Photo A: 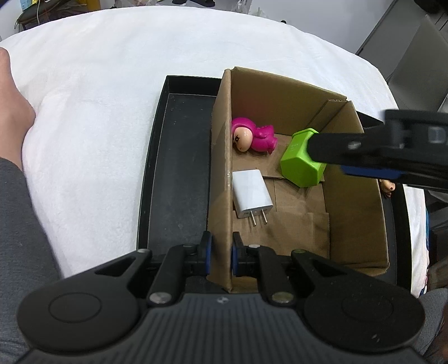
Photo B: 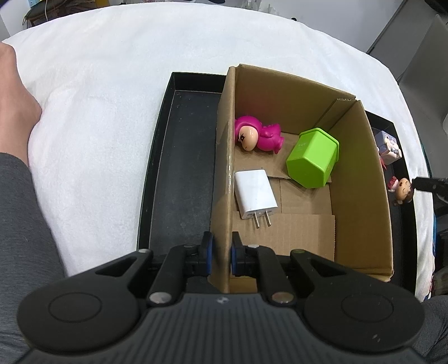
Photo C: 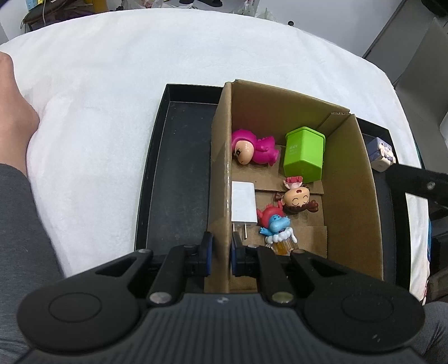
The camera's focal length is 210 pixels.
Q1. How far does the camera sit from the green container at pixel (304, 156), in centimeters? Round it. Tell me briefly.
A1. About 22 cm.

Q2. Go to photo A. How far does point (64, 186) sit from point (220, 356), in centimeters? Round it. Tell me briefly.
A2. Around 28 cm, point to point.

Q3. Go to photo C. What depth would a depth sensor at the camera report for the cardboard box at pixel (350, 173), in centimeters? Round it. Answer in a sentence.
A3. That's 21 cm.

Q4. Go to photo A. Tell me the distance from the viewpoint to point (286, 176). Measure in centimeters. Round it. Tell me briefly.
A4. Somewhere near 24 cm.

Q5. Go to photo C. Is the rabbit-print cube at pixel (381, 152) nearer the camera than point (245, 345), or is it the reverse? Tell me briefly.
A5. Point (245, 345), by the look of it.

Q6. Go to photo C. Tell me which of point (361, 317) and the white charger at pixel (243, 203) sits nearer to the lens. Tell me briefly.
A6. point (361, 317)

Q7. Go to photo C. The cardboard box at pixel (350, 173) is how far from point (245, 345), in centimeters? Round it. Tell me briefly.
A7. Looks like 23 cm.

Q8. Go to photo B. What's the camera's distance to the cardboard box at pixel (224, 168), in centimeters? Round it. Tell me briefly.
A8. Around 15 cm.

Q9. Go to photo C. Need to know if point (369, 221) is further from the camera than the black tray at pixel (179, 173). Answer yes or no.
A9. No

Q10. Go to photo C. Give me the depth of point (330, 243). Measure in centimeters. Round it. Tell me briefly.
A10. Roughly 23 cm from the viewpoint.

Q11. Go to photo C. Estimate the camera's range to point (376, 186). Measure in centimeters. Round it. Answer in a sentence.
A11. I'd say 30 cm.

